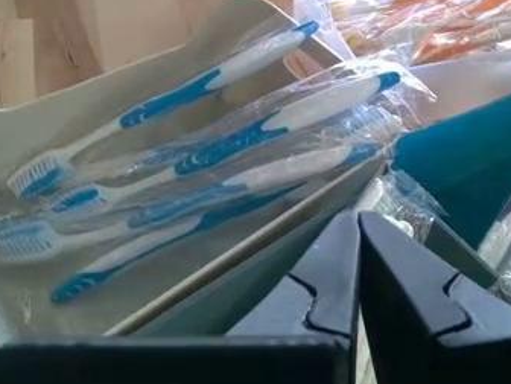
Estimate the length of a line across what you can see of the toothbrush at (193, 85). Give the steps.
Actual span ≈ 17.1 cm
Edges: (12, 191), (301, 24)
Span in the image = sqrt((301 - 12)^2 + (191 - 24)^2) = 334 px
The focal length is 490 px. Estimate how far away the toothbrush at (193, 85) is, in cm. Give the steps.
Depth = focal length * actual span / span in the image = 490 * 17.1 / 334 = 25.1 cm
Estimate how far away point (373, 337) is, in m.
0.088
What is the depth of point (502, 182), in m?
0.341
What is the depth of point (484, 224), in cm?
31.2
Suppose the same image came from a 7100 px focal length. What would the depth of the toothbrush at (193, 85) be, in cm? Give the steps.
Depth = focal length * actual span / span in the image = 7100 * 17.1 / 334 = 363.5 cm
